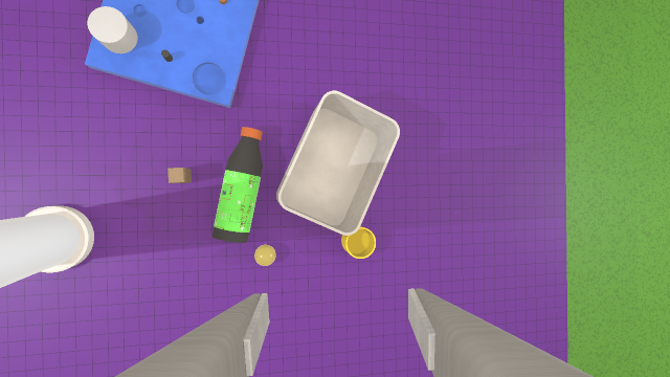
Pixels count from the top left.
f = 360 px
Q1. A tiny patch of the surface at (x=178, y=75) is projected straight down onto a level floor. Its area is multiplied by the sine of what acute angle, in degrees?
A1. Around 90 deg.

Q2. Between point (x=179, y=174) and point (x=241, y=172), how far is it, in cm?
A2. Around 8.1 centimeters.

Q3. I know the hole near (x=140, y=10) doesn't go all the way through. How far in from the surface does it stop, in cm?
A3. Around 0.4 centimeters.

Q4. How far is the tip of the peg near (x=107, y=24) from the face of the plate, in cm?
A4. Around 3.8 centimeters.

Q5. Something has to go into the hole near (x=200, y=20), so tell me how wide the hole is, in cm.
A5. Around 1.1 centimeters.

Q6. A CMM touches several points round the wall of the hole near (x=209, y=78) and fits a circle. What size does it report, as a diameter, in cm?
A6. Around 4.7 centimeters.

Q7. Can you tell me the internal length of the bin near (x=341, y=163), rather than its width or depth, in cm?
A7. Around 16.6 centimeters.

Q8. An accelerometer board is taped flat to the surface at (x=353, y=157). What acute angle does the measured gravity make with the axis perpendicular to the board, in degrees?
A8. Around 0 deg.

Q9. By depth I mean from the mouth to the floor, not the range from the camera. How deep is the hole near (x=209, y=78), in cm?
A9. Around 0.6 centimeters.

